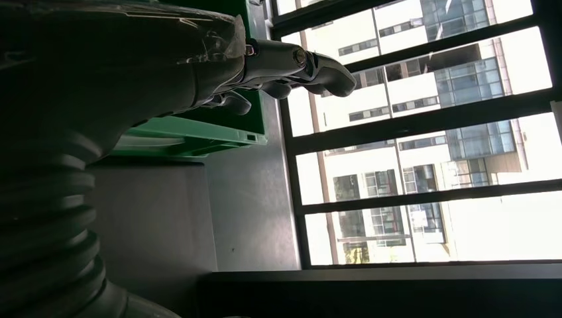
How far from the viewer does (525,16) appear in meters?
1.943

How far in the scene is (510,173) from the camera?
1.977 metres

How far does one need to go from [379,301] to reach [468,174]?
2.218 metres

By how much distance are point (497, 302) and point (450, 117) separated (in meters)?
2.187

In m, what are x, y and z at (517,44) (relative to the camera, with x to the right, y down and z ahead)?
(1.664, -0.828, 1.997)

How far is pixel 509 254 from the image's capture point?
194.0 cm

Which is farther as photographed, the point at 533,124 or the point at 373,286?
the point at 533,124

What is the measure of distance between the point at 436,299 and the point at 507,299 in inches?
2.08

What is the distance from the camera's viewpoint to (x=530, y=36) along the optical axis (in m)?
1.962

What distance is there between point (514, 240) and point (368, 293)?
2279 mm

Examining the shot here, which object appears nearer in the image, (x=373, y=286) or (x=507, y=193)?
(x=373, y=286)

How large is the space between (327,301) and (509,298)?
0.156 metres

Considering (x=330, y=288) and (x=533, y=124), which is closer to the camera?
(x=330, y=288)

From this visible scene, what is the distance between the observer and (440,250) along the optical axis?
2130 millimetres

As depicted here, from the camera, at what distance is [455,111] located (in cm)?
208.0

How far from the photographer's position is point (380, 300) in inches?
10.74

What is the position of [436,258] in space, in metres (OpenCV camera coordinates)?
(1.168, 0.731, 2.139)

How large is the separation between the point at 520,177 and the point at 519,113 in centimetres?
43.7

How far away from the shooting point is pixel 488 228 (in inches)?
79.04

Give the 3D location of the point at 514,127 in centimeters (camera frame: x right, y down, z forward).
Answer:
(163.7, -23.7, 198.5)

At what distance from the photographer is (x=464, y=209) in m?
2.082
